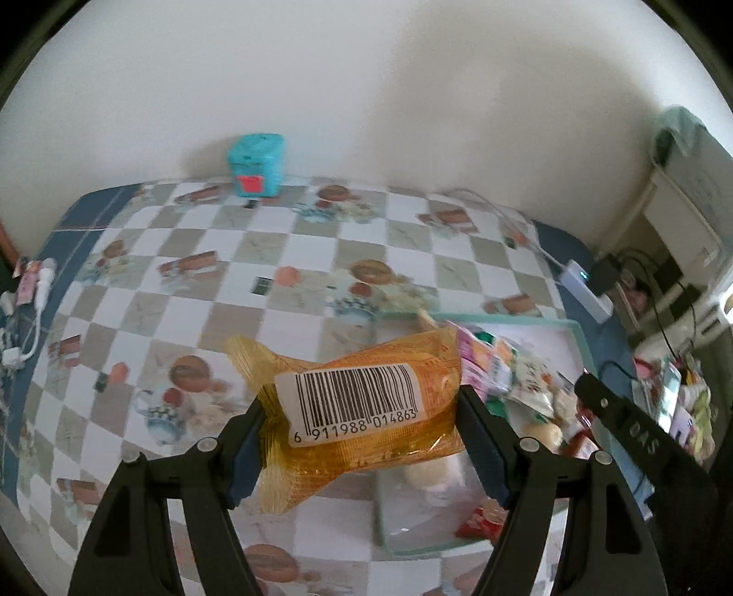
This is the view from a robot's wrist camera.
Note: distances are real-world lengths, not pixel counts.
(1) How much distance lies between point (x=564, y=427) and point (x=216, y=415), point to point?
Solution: 372 millimetres
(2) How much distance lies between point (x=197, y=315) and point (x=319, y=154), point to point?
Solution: 320 millimetres
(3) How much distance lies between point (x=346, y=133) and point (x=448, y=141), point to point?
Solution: 165 millimetres
